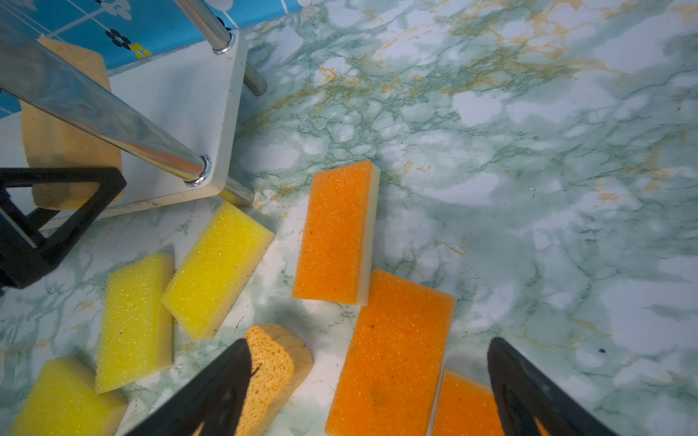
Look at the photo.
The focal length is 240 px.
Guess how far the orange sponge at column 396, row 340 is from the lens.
181 mm
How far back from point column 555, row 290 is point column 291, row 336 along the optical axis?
31 mm
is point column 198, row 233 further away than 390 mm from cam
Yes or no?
no
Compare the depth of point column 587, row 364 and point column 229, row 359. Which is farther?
point column 587, row 364
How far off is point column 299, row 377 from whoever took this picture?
198 mm
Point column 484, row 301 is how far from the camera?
193 mm
